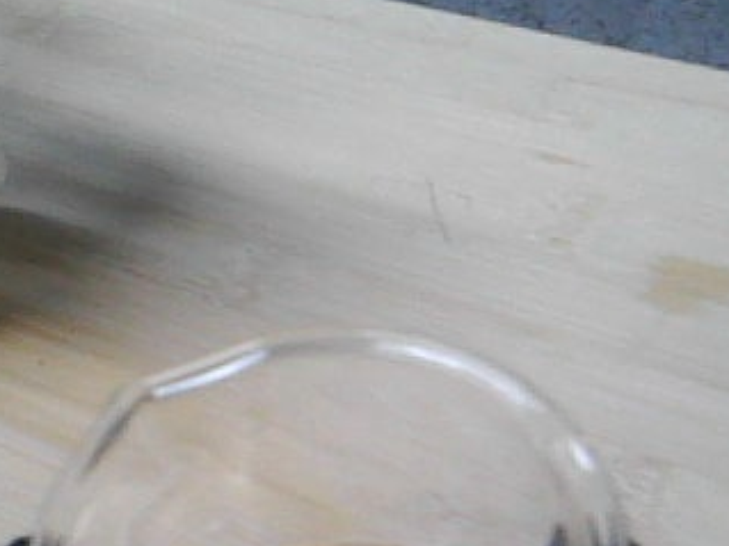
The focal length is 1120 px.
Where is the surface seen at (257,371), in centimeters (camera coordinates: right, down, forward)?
(-1.2, 1.1, 12.1)

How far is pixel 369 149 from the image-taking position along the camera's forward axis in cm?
24.1

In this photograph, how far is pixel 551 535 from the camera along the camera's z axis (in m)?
0.121

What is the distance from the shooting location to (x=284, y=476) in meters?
0.125

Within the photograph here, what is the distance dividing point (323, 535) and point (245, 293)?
3.30 inches

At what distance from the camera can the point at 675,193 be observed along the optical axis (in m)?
0.228

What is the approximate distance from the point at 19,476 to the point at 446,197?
102mm

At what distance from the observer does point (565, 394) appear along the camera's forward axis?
0.185 m

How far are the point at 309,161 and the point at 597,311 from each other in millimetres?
72

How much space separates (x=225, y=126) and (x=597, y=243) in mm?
86

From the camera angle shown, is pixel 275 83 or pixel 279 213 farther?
pixel 275 83

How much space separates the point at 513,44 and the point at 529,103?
26 mm

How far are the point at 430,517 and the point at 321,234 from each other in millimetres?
100

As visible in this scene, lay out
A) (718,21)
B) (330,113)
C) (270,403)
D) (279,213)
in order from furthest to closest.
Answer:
(718,21)
(330,113)
(279,213)
(270,403)

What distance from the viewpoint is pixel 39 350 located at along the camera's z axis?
192 millimetres

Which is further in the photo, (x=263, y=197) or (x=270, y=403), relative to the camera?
(x=263, y=197)

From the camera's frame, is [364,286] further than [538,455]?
Yes

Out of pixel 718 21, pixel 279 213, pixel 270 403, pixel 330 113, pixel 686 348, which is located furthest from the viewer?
pixel 718 21

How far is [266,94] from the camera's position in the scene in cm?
25.8

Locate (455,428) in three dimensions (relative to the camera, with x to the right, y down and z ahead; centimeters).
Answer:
(1.1, 1.8, 12.9)

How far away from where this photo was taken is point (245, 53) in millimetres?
272

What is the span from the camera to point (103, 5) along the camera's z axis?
0.288m

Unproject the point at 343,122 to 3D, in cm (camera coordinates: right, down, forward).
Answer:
(-0.5, -3.4, 25.0)
